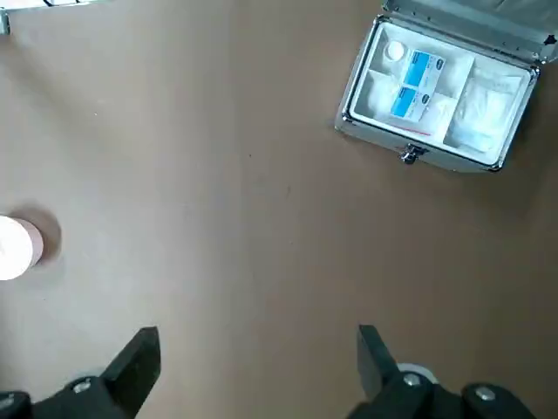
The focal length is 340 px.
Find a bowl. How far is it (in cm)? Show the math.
Pixel: (14, 248)
Opposite edges: (22, 219), (22, 274)
Size in the image = 274 - 219 = 55 px
Physical size ≈ 10.4 cm
Depth = focal length · physical size / size in the image = 340 · 10.4 / 55 = 64.3 cm
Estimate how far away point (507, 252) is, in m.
0.614
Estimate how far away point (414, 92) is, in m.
0.492
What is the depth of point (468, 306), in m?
0.627
